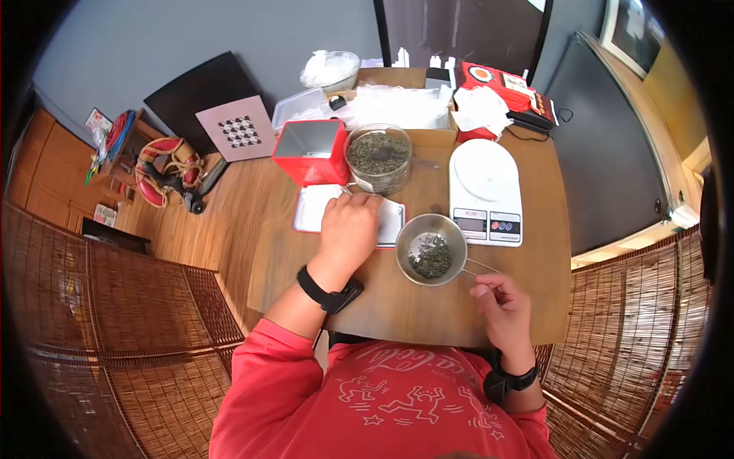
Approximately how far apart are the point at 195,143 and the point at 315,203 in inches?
66.26

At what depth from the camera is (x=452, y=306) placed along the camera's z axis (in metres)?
0.39

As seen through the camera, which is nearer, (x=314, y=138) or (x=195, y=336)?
(x=314, y=138)

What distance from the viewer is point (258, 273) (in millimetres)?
464

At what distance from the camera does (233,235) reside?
135.6cm

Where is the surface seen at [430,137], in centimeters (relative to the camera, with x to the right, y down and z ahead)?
(14.1, -18.0, 43.6)

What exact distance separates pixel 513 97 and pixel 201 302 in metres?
1.46

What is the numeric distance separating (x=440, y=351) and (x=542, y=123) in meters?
0.58

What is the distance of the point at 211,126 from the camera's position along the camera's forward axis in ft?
3.77

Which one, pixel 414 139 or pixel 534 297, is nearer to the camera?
pixel 534 297

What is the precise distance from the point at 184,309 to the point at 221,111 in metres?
1.09

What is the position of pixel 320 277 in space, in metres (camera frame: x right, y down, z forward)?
(-0.057, 0.072, 0.323)

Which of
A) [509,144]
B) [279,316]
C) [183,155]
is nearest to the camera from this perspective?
[279,316]

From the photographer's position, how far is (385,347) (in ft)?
1.38

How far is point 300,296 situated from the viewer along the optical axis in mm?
319

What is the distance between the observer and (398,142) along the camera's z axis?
1.406 feet

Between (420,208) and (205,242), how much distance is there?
4.898 ft

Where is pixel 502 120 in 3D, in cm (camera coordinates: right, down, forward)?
(29.1, -21.9, 38.4)

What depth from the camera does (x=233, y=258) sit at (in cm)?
129.6

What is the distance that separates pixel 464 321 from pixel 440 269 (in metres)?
0.11

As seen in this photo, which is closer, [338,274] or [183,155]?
[338,274]

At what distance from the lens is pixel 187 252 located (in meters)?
1.35

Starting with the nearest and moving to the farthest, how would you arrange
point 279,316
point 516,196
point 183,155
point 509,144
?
point 279,316, point 516,196, point 509,144, point 183,155
